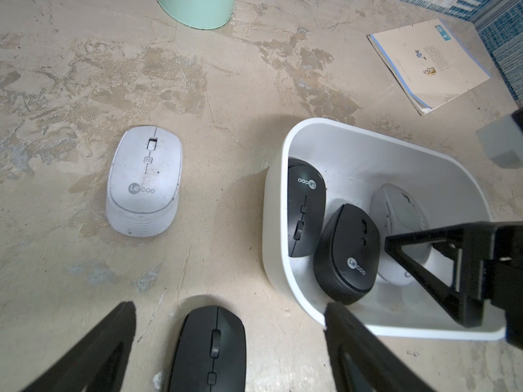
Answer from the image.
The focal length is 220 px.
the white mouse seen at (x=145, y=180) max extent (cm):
9.6
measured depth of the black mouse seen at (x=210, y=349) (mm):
163
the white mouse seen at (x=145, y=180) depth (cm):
18.0
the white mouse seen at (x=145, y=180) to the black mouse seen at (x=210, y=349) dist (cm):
12.9
